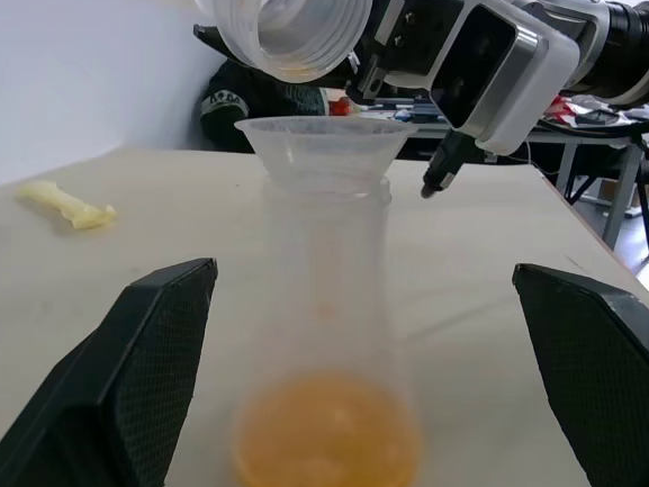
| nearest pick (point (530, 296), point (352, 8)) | point (530, 296) |
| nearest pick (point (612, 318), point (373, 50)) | point (612, 318) |
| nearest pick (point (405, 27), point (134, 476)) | point (134, 476) |
